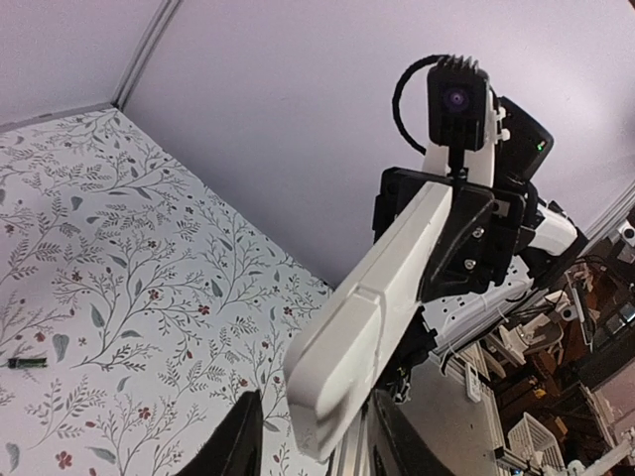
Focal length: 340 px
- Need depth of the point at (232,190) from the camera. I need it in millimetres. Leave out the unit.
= 726
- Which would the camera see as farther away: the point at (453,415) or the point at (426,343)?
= point at (453,415)
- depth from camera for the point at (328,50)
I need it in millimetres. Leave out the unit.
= 578
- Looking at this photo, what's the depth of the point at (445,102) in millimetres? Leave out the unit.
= 174
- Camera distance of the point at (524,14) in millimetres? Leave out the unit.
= 470
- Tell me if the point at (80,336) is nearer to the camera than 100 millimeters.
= No.
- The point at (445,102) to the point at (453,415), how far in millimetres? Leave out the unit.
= 727
